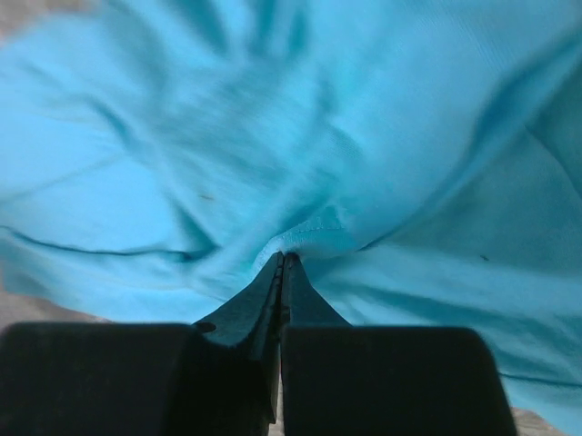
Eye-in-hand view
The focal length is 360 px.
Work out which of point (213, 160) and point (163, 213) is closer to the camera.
point (213, 160)
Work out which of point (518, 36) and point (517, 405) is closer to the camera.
point (518, 36)
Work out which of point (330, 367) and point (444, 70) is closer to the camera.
point (330, 367)
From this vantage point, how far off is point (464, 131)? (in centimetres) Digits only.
11.5
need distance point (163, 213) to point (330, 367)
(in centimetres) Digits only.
21.6
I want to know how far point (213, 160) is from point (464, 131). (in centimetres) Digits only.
10.1
